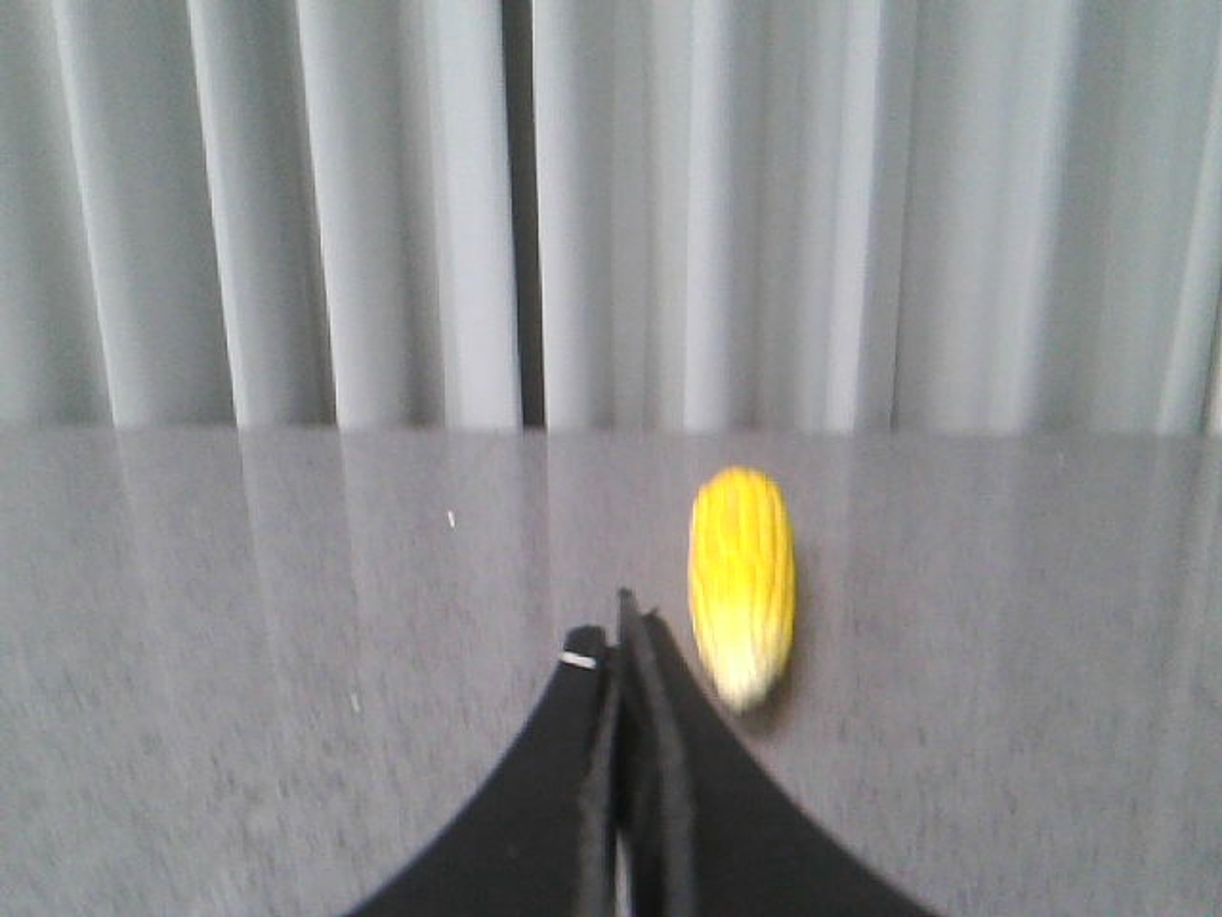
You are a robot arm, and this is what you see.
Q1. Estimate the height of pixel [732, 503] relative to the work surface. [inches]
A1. 2 inches.

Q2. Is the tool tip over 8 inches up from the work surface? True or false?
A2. False.

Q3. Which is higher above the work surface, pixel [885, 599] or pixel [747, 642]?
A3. Pixel [747, 642].

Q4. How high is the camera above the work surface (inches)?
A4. 8 inches.

